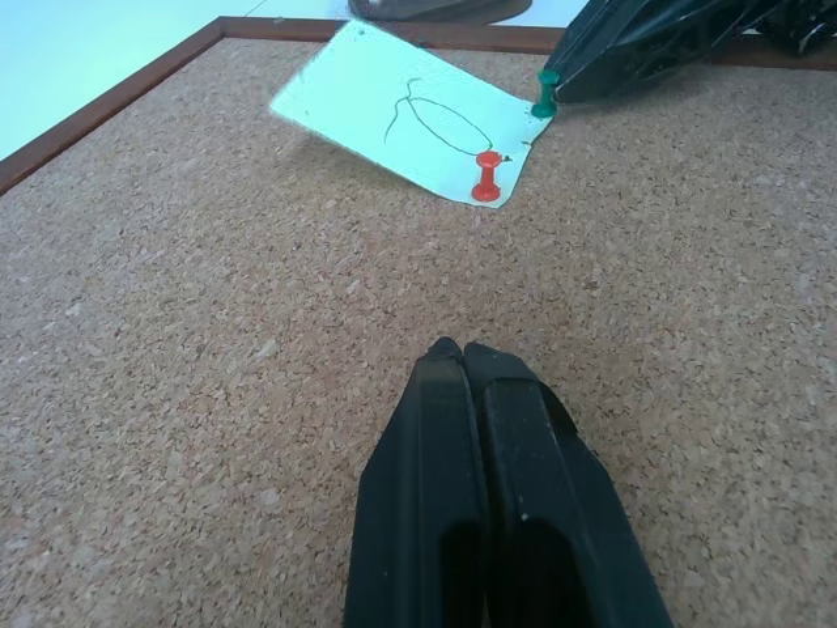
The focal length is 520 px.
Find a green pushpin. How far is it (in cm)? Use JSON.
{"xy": [542, 110], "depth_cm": 16.1}
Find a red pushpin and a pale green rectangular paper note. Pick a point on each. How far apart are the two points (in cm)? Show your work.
Red pushpin: pixel (487, 192), depth ≈ 14.3 cm
Pale green rectangular paper note: pixel (375, 94), depth ≈ 15.6 cm
Offset in the image plane ≈ 4.6 cm
Depth offset = 15.6 − 14.3 = 1.3 cm
Distance = √(offset in the image plane² + depth offset²) = √(4.6² + 1.3²) = 4.8 cm
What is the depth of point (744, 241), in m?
0.12
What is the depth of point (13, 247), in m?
0.16
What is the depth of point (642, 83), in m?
0.17
